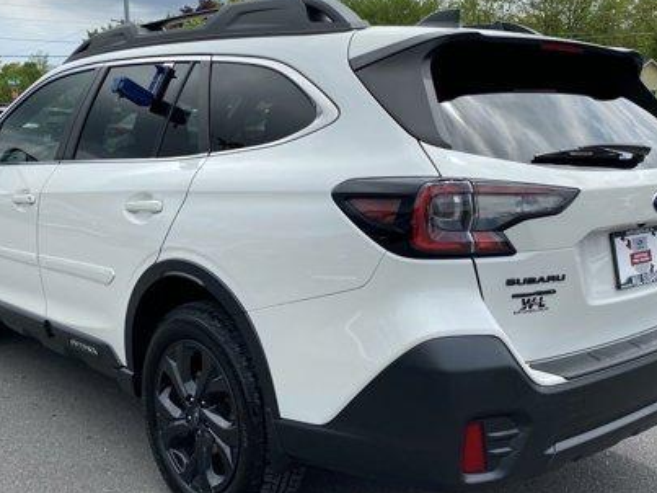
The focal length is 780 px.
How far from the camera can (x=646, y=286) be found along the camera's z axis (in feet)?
8.49

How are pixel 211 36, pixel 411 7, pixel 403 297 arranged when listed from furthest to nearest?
pixel 411 7 → pixel 211 36 → pixel 403 297

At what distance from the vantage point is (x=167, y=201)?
2.85 metres

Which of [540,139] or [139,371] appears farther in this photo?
[139,371]

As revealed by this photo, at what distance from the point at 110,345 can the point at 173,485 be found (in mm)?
666

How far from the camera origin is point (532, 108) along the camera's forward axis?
8.44 ft

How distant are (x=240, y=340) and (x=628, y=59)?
1.84 meters

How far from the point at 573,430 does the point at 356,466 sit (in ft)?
2.08

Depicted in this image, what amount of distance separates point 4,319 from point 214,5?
78.3 inches

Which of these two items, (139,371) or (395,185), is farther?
(139,371)

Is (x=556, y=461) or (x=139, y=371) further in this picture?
(x=139, y=371)

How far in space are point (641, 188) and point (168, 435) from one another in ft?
6.19

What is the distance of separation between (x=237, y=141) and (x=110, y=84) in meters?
1.09

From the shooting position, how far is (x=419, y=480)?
2.18 meters

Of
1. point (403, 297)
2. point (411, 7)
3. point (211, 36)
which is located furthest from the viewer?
point (411, 7)

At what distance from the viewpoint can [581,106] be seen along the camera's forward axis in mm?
2782

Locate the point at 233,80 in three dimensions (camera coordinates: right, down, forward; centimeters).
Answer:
(-34, -60, 284)

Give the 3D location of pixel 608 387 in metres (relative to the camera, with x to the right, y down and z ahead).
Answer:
(0.83, 0.42, 2.31)

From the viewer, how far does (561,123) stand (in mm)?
2620

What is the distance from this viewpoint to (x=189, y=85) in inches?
119

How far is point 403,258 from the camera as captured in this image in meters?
2.12

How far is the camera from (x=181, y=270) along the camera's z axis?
8.99ft

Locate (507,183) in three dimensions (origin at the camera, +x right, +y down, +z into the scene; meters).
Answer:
(0.50, -0.17, 2.19)
